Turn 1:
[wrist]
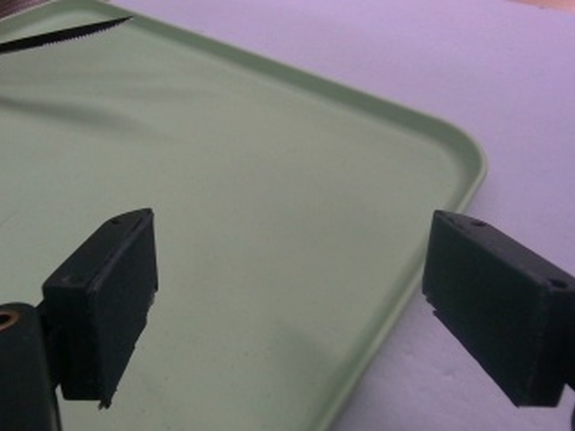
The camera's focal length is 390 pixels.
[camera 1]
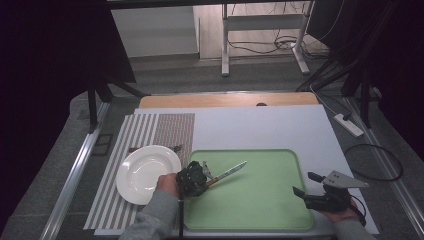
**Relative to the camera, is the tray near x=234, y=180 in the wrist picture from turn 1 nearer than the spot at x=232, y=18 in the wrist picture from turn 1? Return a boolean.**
True

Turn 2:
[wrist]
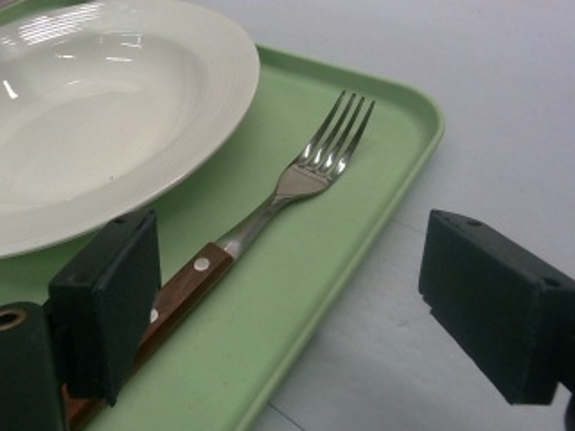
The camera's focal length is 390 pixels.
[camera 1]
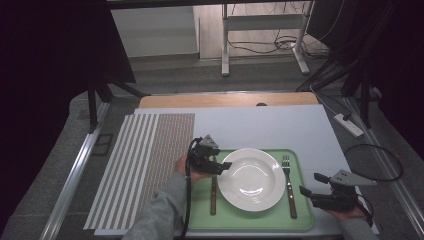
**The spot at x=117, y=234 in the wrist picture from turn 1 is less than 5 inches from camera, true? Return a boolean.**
True

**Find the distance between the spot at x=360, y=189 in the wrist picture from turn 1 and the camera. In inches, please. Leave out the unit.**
8.0

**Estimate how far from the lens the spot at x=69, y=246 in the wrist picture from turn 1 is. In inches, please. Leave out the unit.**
6.8

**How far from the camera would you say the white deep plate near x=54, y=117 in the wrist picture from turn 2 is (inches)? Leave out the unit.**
9.1

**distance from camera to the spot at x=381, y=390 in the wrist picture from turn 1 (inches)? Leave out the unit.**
5.6

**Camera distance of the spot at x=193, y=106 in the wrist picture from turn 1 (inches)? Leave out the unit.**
9.6

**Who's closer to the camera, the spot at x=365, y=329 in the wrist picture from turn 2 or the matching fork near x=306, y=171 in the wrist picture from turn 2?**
spot at x=365, y=329 in the wrist picture from turn 2

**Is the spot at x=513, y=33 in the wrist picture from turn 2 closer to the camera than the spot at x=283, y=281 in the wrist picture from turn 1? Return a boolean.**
False

